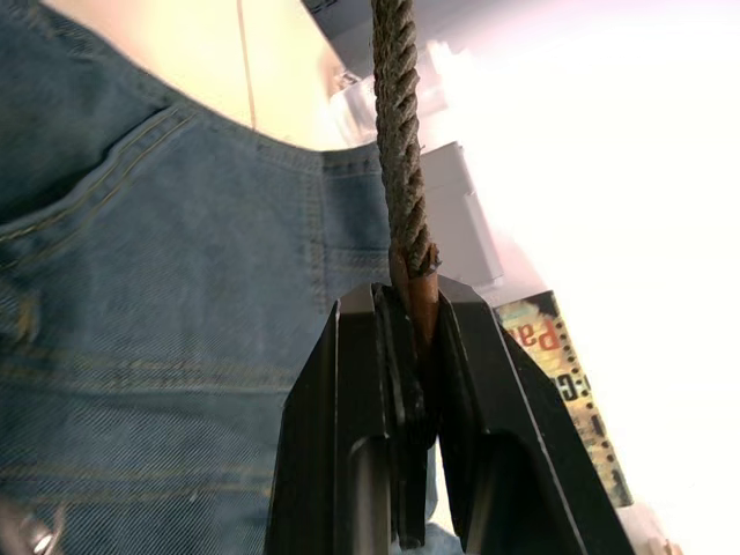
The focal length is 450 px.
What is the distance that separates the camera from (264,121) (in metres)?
0.36

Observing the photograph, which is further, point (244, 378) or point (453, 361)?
point (244, 378)

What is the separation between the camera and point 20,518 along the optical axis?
0.367 ft

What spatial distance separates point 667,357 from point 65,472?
2.031 feet

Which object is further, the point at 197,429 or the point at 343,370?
the point at 197,429

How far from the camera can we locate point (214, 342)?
0.20 m

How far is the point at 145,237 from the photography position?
184 mm

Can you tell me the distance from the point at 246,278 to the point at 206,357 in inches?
2.39

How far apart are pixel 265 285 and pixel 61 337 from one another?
0.419 feet

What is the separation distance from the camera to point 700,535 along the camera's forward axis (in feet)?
1.62

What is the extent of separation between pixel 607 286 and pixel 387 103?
0.61 m

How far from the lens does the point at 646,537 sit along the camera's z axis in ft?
1.63

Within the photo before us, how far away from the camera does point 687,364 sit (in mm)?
542

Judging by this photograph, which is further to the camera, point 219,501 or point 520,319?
point 520,319

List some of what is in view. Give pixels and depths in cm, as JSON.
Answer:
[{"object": "braided belt", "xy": [399, 139], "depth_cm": 7.1}, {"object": "denim shorts", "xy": [140, 290], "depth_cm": 17.3}]

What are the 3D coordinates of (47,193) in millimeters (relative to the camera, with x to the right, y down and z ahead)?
(-102, -26, 143)

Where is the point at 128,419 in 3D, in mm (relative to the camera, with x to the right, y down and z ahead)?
(-79, 48, 150)

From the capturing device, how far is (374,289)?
8.2 centimetres
